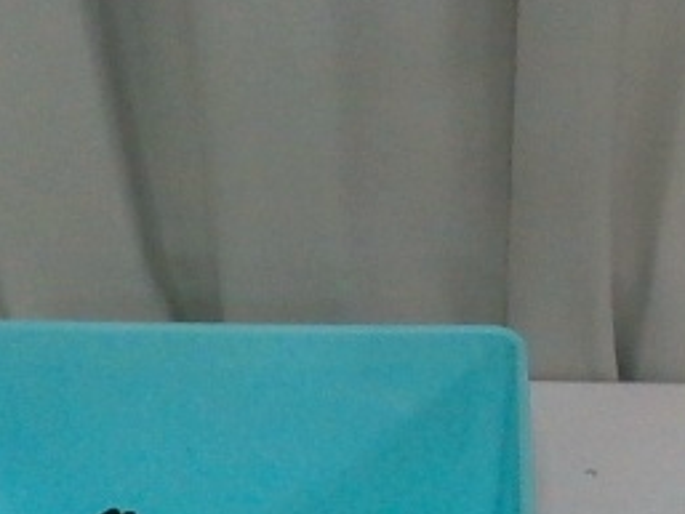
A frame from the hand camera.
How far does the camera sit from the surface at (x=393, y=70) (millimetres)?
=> Approximately 469 millimetres.
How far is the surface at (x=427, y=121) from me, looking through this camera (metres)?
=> Looks like 0.481 metres.
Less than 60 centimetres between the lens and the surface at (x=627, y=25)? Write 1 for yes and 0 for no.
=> 1
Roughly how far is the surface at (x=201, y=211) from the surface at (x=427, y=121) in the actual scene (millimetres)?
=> Best guess: 121 millimetres.
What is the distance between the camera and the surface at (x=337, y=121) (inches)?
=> Its depth is about 18.9 inches.
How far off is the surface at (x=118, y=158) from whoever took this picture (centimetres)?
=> I'd estimate 49.8 centimetres.
